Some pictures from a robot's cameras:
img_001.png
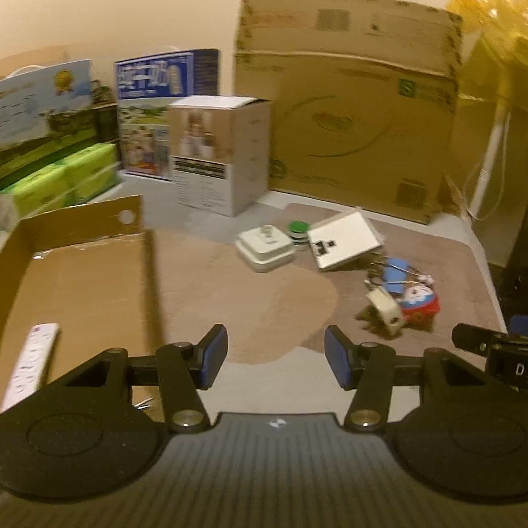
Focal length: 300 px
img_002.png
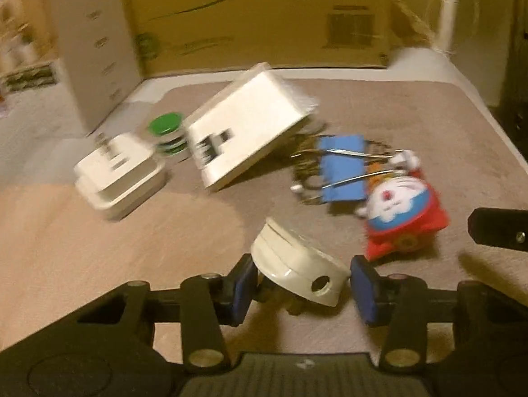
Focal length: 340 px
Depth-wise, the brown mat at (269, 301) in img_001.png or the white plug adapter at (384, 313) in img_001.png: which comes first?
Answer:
the white plug adapter
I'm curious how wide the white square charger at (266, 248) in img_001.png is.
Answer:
6.7 centimeters
